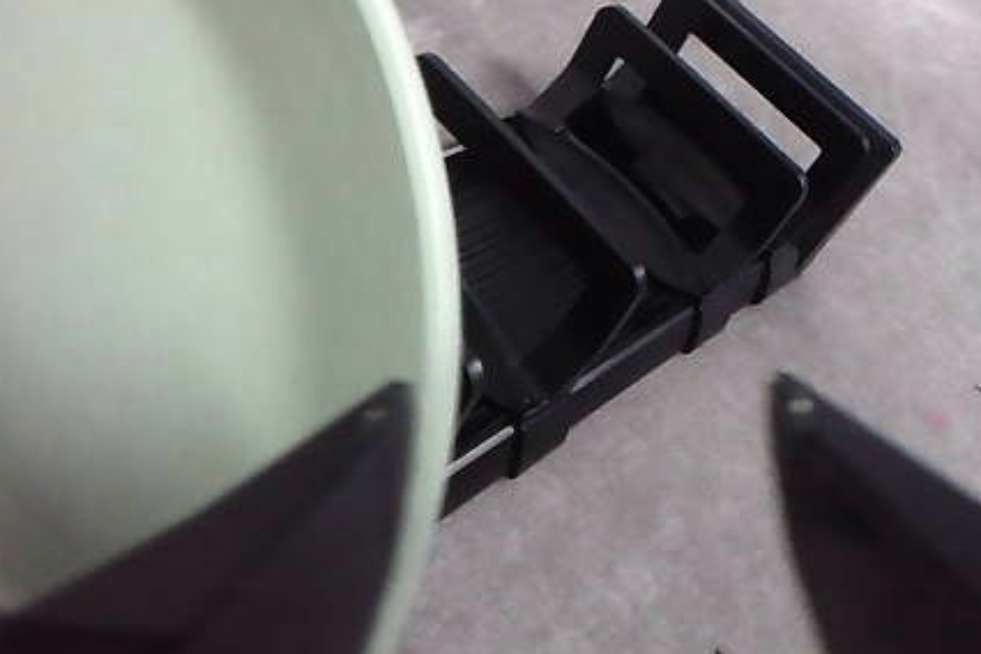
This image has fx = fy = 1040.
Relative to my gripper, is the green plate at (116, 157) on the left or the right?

left

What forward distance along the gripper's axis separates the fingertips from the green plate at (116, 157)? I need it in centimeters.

8 centimeters

